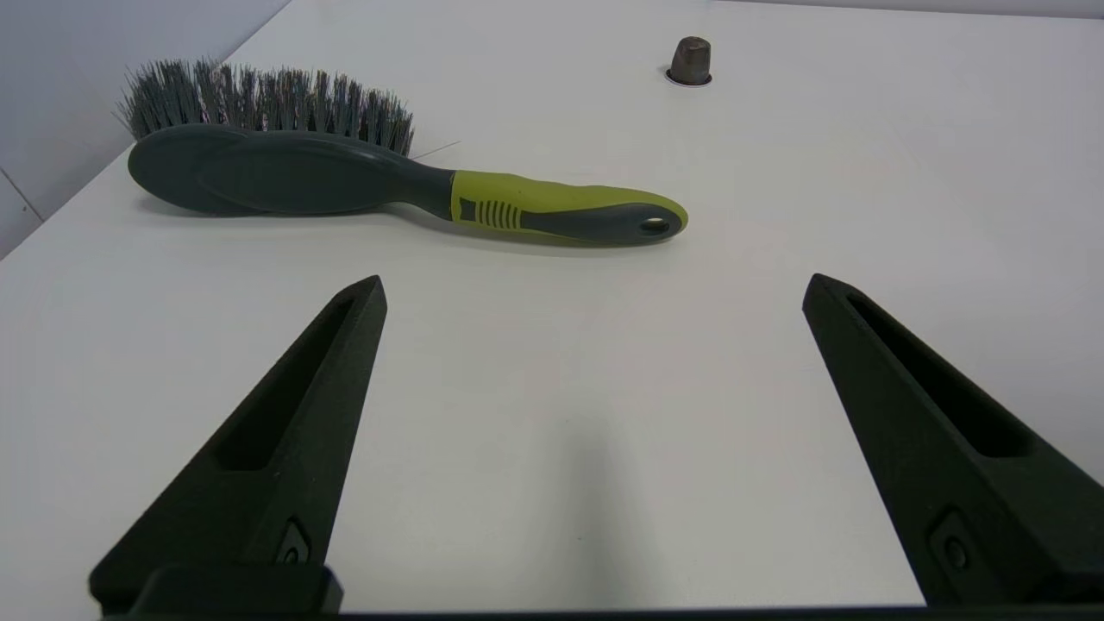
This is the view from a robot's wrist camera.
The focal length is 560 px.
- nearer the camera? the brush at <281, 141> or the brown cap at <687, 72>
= brush
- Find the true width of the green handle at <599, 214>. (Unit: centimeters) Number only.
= 2.6
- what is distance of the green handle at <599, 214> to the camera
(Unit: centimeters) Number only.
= 26.5
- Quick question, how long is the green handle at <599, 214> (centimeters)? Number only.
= 11.3
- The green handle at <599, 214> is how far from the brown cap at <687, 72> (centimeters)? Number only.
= 22.0
